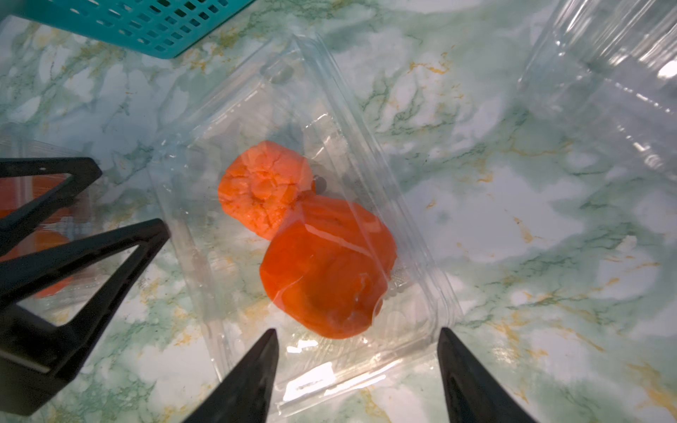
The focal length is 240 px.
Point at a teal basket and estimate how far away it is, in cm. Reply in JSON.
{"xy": [153, 27], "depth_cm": 19.9}
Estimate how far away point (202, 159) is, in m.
0.22
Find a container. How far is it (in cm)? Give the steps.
Pixel: (285, 100)
Edge pixels: (211, 92), (363, 386)
Size in pixels = sqrt((363 - 211)^2 + (386 - 92)^2) = 331 px
True size: about 27.1 cm
Depth = focal length * true size / size in pixels = 240 * 27.1 / 331 = 19.6 cm
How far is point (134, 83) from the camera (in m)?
0.25
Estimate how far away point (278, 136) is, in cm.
20.4
